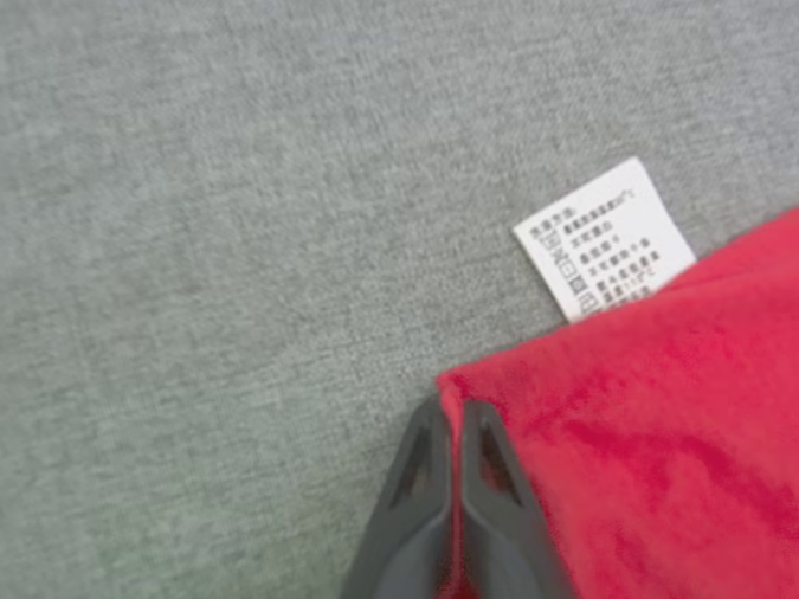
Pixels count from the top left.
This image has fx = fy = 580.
Question: Is the white care label too wide to go between the gripper's fingers at their full opening of 2 inches? Reply YES or NO.
Answer: NO

Question: Holding the camera still, in which sideways direction must the white care label be moved to be centred in the image?
Answer: Left

